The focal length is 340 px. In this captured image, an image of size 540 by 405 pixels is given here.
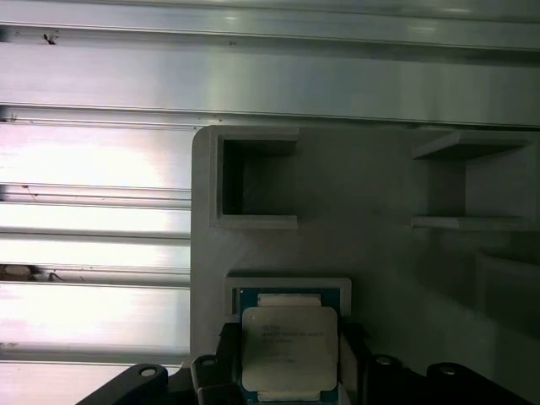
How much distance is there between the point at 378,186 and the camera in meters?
0.163

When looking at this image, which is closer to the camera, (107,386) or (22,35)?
(107,386)

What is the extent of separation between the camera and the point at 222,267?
0.162 meters

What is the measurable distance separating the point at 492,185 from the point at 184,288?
15.0cm

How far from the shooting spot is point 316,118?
0.555 feet

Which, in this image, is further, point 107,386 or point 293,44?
point 293,44

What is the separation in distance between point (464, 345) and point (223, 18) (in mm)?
205

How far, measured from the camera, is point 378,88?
6.67 inches

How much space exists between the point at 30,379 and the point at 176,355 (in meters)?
0.076

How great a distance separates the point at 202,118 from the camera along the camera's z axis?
6.62 inches

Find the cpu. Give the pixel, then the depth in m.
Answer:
[289, 342], 0.148 m

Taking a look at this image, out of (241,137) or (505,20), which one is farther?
(505,20)

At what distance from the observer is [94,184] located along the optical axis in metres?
0.168

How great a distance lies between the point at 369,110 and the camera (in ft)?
0.555

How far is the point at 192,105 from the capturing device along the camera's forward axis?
0.551 feet

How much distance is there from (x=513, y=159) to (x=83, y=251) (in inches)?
7.85

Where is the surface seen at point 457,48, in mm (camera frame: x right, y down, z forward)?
(98, -82, 171)

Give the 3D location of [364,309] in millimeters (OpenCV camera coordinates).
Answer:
(47, 50, 164)
